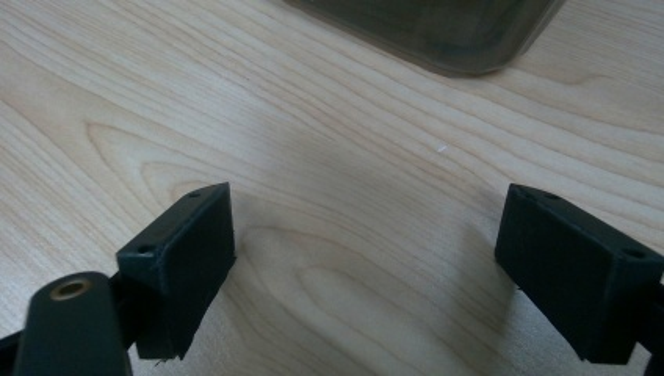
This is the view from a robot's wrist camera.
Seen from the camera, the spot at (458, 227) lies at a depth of 105 mm.
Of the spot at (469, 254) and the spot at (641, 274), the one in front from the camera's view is the spot at (641, 274).
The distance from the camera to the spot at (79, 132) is 124 mm.
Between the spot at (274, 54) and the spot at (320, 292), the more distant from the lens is the spot at (274, 54).
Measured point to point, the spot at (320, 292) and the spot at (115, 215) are 70 mm apart.
